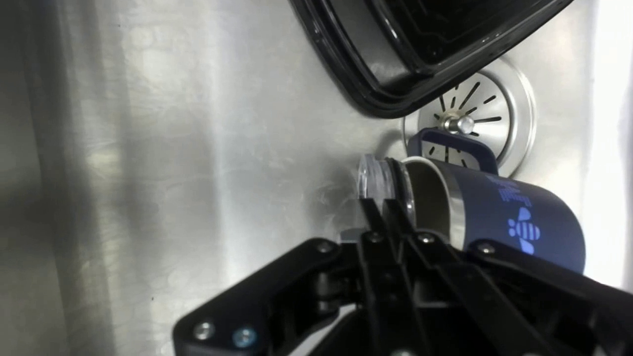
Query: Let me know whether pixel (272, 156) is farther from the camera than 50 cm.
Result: No
